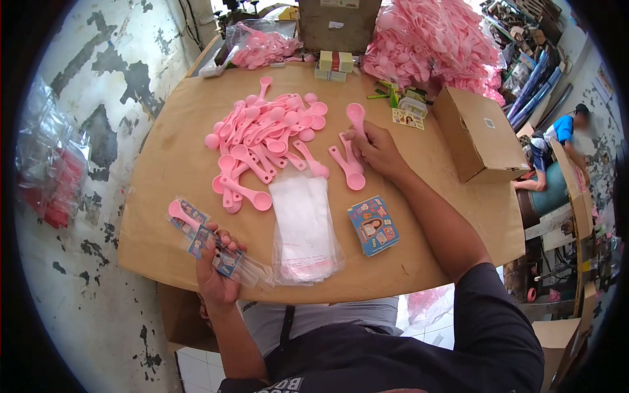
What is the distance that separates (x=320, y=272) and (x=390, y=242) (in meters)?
0.134

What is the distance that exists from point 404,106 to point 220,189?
511 mm

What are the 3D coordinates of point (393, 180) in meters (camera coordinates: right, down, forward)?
(0.140, -0.022, 0.378)

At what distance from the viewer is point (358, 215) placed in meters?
0.360

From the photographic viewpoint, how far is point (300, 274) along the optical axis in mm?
322

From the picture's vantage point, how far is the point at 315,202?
37.9cm

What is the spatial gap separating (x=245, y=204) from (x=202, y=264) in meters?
0.150

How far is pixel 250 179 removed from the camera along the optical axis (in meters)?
0.394

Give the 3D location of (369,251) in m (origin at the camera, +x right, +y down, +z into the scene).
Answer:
(0.083, 0.106, 0.338)

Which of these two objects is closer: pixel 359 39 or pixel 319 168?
pixel 319 168

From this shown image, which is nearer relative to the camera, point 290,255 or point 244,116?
point 290,255

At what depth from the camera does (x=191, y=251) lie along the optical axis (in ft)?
0.957

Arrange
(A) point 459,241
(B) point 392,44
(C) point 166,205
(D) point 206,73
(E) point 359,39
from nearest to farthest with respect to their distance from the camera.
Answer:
(A) point 459,241 → (C) point 166,205 → (B) point 392,44 → (E) point 359,39 → (D) point 206,73

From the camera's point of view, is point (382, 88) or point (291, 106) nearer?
point (291, 106)

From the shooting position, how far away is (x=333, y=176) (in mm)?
411

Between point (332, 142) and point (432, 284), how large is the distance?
0.377m

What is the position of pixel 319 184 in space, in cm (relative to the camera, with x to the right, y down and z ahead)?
(-0.4, -1.3, 38.9)

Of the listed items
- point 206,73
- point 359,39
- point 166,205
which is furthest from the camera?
point 206,73

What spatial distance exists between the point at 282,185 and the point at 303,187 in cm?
4.0

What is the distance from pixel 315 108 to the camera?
0.447m

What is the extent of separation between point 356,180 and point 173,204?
1.306 ft

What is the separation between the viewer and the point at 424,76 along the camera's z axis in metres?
0.472

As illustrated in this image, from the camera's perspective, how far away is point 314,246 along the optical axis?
13.77 inches
